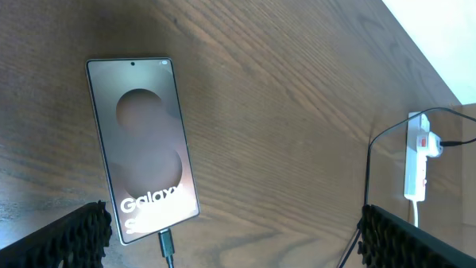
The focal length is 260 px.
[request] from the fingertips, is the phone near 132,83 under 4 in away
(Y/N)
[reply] N
